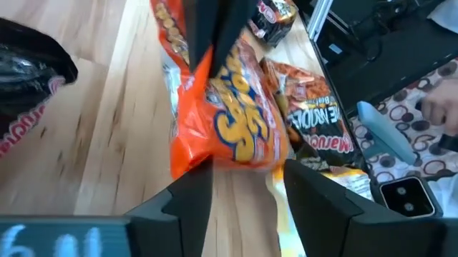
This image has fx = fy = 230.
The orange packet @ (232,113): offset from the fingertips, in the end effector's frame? left 0.9 cm, up 2.2 cm, forward 2.1 cm
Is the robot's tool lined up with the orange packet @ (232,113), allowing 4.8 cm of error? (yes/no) yes
